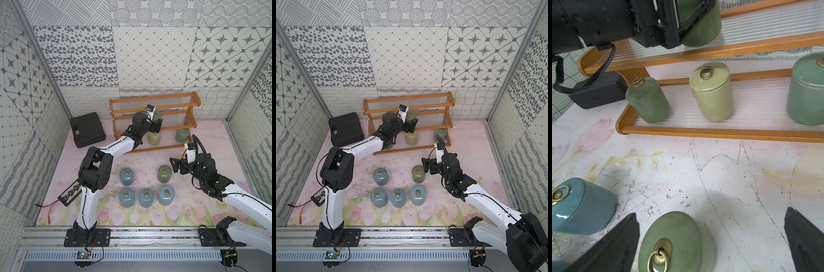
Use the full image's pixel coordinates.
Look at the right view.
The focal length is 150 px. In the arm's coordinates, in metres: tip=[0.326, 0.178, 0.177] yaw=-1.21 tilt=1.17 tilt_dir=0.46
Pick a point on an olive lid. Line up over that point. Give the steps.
Olive lid: pixel (671, 243)
Where the gripper would land: (736, 247)
Error right in the picture ≈ -0.062 m
Error up in the picture ≈ -0.002 m
Picture right, in the arm's axes = (cos(yaw), sin(yaw)) = (cos(-1.21), sin(-1.21)) = (0.353, -0.936)
Picture up, in the arm's axes = (-sin(yaw), cos(yaw)) = (0.936, 0.353)
Move = error right × picture right + error up × picture up = -0.062 × (0.353, -0.936) + (-0.002) × (0.936, 0.353) = (-0.024, 0.057) m
Target = tip + move = (0.326, 0.178) + (-0.024, 0.057) = (0.302, 0.235) m
Distance to move = √((-0.024)² + 0.057²) = 0.062 m
Already lined up (within 0.02 m)? 0.062 ≥ 0.02, so no
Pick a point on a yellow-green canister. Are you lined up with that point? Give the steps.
Yellow-green canister: pixel (712, 94)
Where the gripper would land: (736, 247)
Error right in the picture ≈ -0.015 m
Error up in the picture ≈ 0.202 m
Picture right, in the arm's axes = (cos(yaw), sin(yaw)) = (cos(-1.21), sin(-1.21)) = (0.353, -0.936)
Picture up, in the arm's axes = (-sin(yaw), cos(yaw)) = (0.936, 0.353)
Move = error right × picture right + error up × picture up = -0.015 × (0.353, -0.936) + 0.202 × (0.936, 0.353) = (0.184, 0.085) m
Target = tip + move = (0.326, 0.178) + (0.184, 0.085) = (0.510, 0.263) m
Distance to move = √(0.184² + 0.085²) = 0.203 m
Lined up (within 0.02 m)? 0.203 ≥ 0.02, so no
